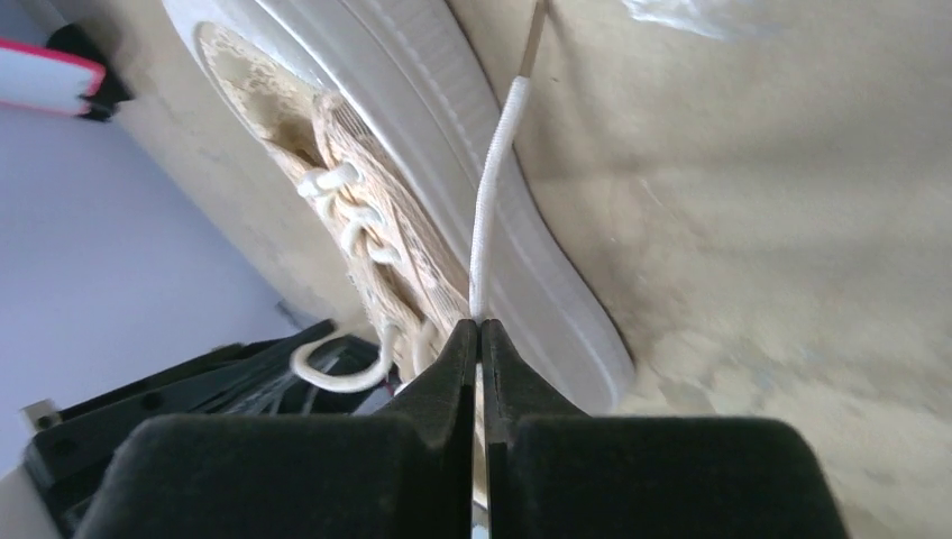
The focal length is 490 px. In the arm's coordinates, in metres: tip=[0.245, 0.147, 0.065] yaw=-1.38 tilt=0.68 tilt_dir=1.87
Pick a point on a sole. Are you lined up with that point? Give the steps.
Sole: at (378, 49)
Where the gripper would land if lowered straight down: (578, 218)
Gap right in the picture: about -0.053 m
Gap up in the picture: about 0.060 m
Picture right, in the arm's axes = (cos(yaw), sin(yaw)) = (cos(-1.38), sin(-1.38)) = (0.190, -0.982)
Picture up, in the arm's axes = (-sin(yaw), cos(yaw)) = (0.982, 0.190)
Move = gap right * picture right + gap up * picture up = -0.053 * (0.190, -0.982) + 0.060 * (0.982, 0.190) = (0.049, 0.063) m
Goal = tip + move = (0.245, 0.147) + (0.049, 0.063) = (0.294, 0.210) m
Distance to move = sqrt(0.049^2 + 0.063^2) = 0.080 m
Lined up (within 0.02 m)? 0.080 >= 0.02, so no
